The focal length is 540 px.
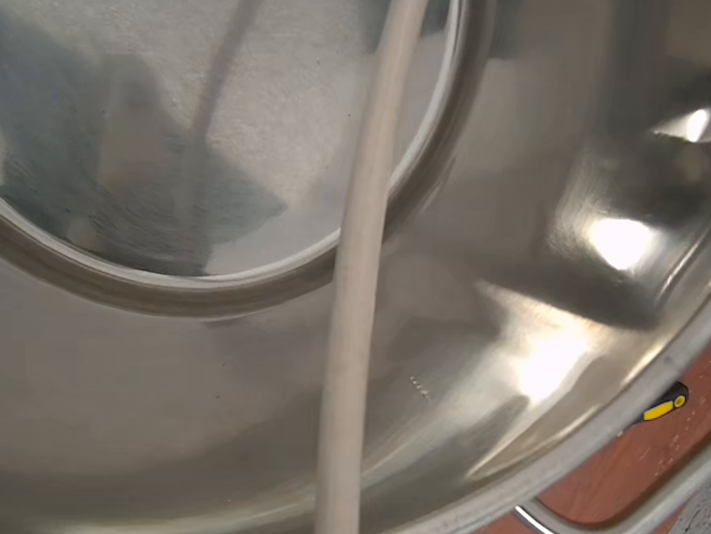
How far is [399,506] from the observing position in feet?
0.402

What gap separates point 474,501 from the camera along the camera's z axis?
119mm

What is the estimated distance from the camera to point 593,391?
0.429 feet

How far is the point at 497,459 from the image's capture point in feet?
0.419

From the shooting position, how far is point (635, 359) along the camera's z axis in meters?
0.130

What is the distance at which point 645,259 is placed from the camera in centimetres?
14.7

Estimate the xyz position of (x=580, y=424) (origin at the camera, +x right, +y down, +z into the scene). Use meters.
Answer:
(0.052, 0.035, 0.125)

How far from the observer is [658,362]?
0.412ft

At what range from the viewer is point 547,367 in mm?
147

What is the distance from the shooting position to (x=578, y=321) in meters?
0.151
